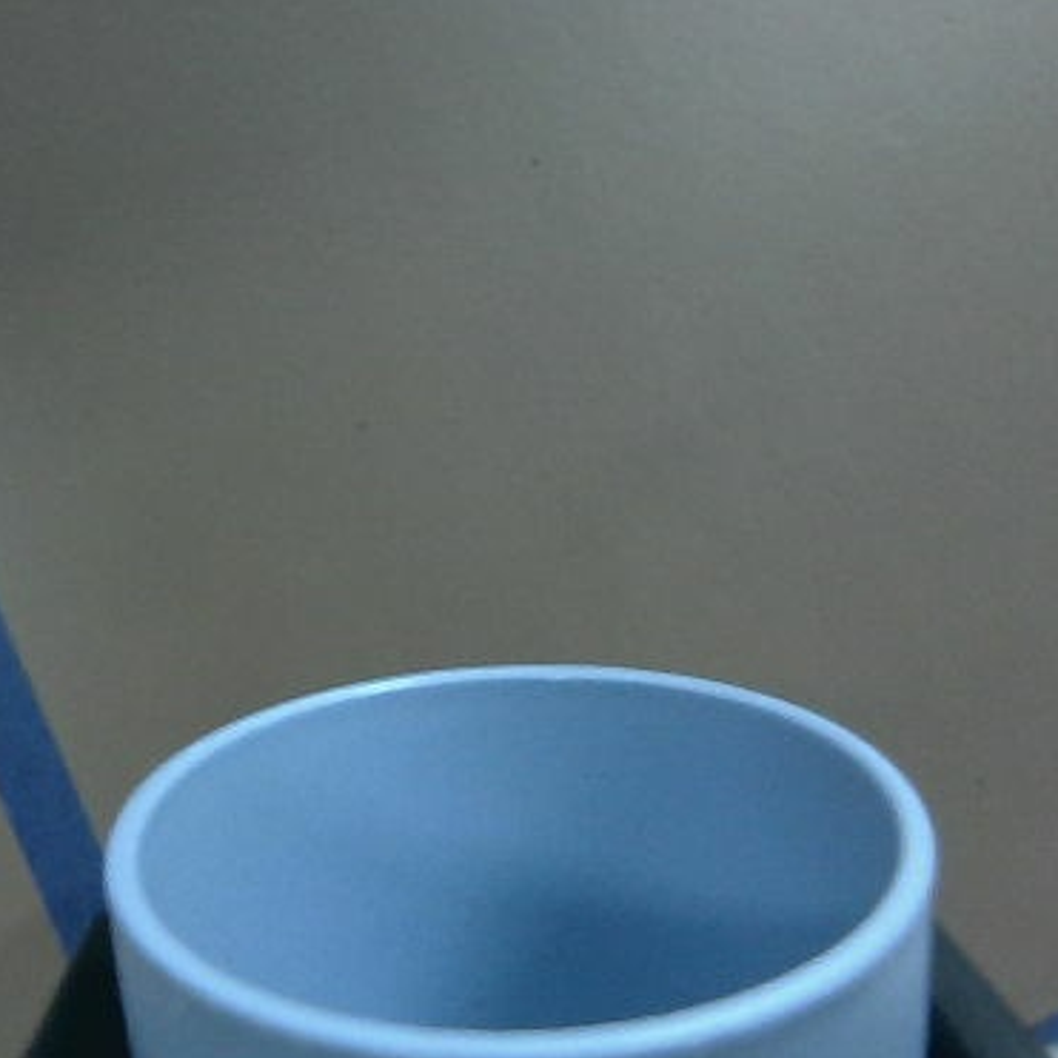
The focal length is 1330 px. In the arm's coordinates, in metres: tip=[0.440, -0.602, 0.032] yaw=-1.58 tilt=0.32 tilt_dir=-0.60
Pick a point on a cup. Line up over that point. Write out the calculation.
Cup: pixel (494, 911)
Spot straight below the gripper: (501, 951)
Error right in the picture ≈ -0.001 m
Error up in the picture ≈ 0.006 m
Picture right, in the arm's axes = (cos(yaw), sin(yaw)) = (cos(-1.58), sin(-1.58)) = (-0.009, -1.000)
Picture up, in the arm's axes = (-sin(yaw), cos(yaw)) = (1.000, -0.009)
Move = error right * picture right + error up * picture up = -0.001 * (-0.009, -1.000) + 0.006 * (1.000, -0.009) = (0.006, 0.001) m
New position = tip + move = (0.440, -0.602) + (0.006, 0.001) = (0.446, -0.601) m
Length of the move = sqrt(0.006^2 + 0.001^2) = 0.006 m
Already lined up (within 0.02 m)? 0.006 < 0.02, so yes
